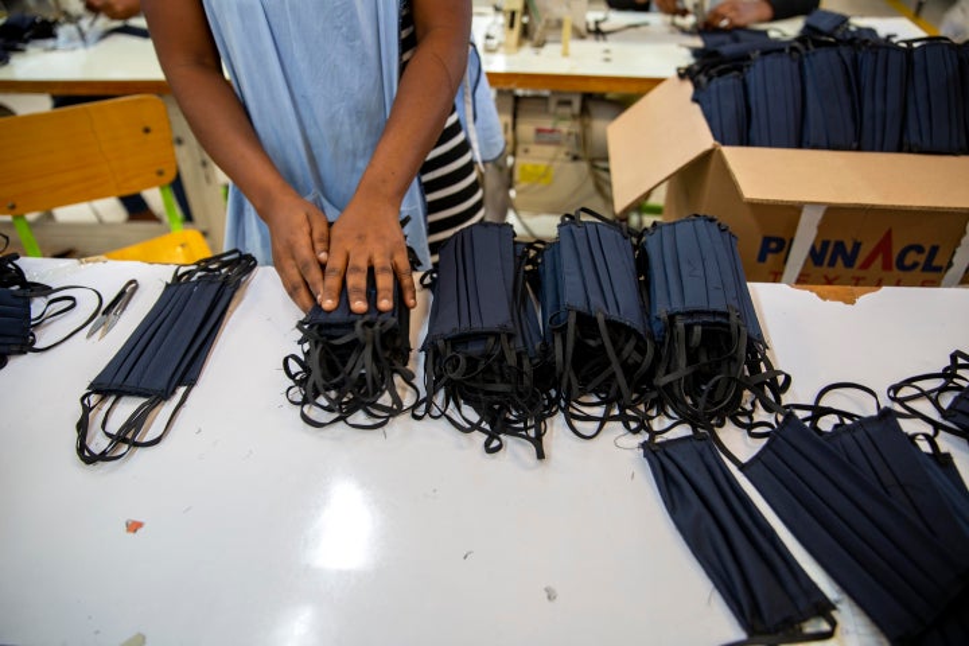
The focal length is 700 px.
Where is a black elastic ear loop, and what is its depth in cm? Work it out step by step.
Location: (63, 310)
Opposite edges: (28, 350), (93, 288)
Size in the image = √((93 − 28)² + (350 − 288)²) = 90 px
Real size ≈ 9.9 cm
Depth = focal length × real size / size in the image = 700 × 9.9 / 90 = 77.0 cm
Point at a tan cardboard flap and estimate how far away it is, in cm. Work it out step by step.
Location: (654, 140)
Opposite edges: (613, 202), (692, 85)
Size in the image = √((692 − 613)² + (202 − 85)²) = 141 px
Real size ≈ 22.7 cm
Depth = focal length × real size / size in the image = 700 × 22.7 / 141 = 112.7 cm
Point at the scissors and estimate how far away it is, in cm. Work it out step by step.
Location: (113, 310)
Opposite edges: (89, 338), (136, 280)
Size in the image = √((136 − 89)² + (338 − 280)²) = 75 px
Real size ≈ 8.2 cm
Depth = focal length × real size / size in the image = 700 × 8.2 / 75 = 76.5 cm
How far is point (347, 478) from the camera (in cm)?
60.5
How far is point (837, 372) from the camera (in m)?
0.68
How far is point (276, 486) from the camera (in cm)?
59.9
